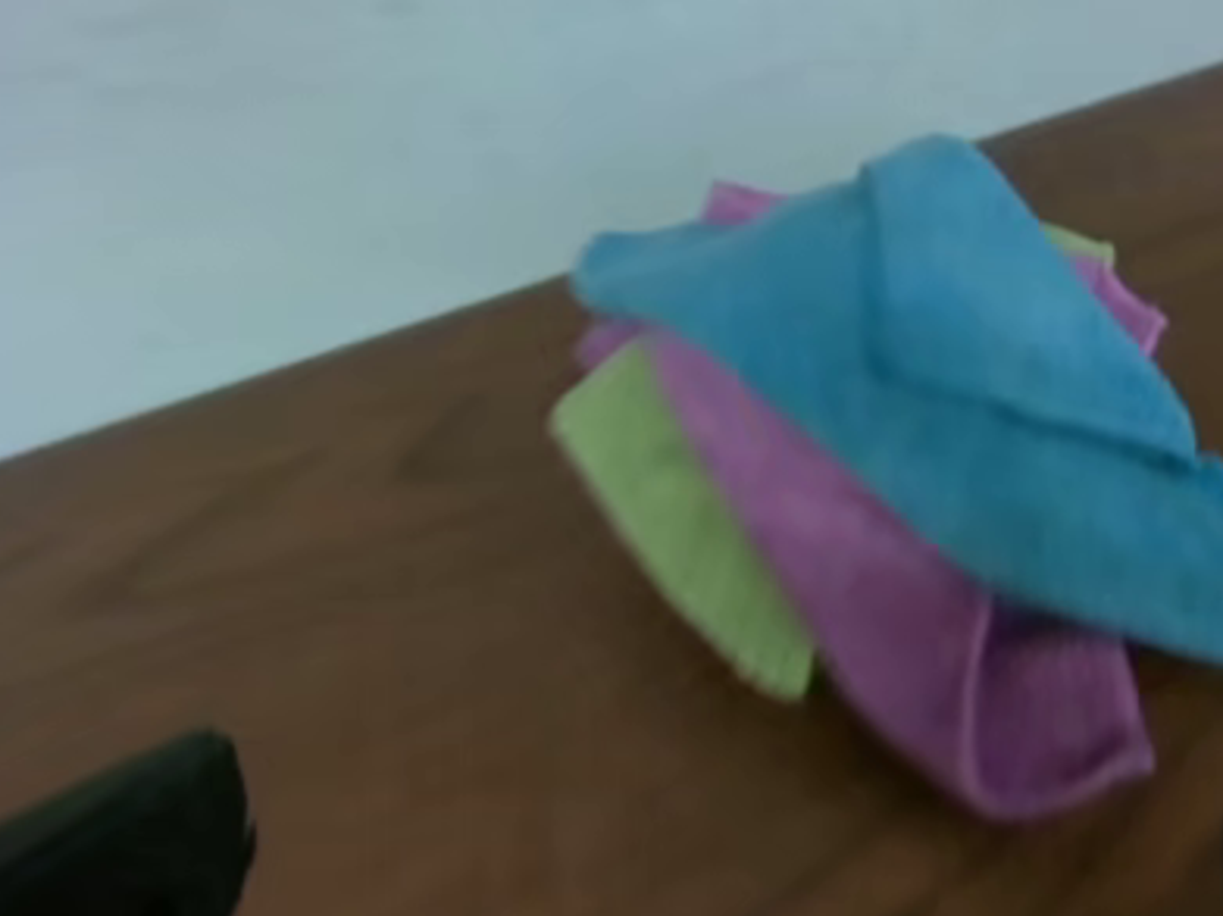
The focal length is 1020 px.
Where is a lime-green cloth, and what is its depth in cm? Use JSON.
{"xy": [617, 429], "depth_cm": 35.4}
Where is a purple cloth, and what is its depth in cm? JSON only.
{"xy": [993, 689], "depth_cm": 30.5}
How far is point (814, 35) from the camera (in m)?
0.47
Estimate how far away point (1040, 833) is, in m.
0.29
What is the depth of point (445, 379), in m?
0.46
